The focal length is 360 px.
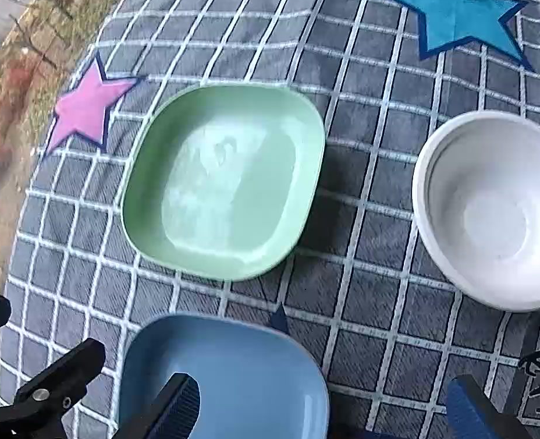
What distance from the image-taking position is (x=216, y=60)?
33.5 centimetres

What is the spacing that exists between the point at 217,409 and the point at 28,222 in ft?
0.922

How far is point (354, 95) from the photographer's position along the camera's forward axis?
1.000 feet

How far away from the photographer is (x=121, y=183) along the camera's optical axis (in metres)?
0.315

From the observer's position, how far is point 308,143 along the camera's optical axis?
281 mm

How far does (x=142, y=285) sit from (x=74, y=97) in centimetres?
23.5

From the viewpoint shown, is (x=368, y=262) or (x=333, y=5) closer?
(x=368, y=262)

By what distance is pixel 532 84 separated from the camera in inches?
11.04

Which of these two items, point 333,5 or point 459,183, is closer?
point 459,183

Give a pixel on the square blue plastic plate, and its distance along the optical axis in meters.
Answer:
[231, 418], 0.237 meters

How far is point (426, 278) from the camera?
258 mm

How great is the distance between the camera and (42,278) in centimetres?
31.0

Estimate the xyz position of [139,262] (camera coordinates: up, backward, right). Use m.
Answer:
(-0.034, -0.301, -0.115)

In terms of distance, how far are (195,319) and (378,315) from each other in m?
0.138

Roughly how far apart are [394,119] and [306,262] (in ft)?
0.483

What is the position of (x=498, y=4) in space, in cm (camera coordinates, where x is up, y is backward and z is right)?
(27.1, -30.4, 25.0)

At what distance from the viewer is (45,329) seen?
298mm
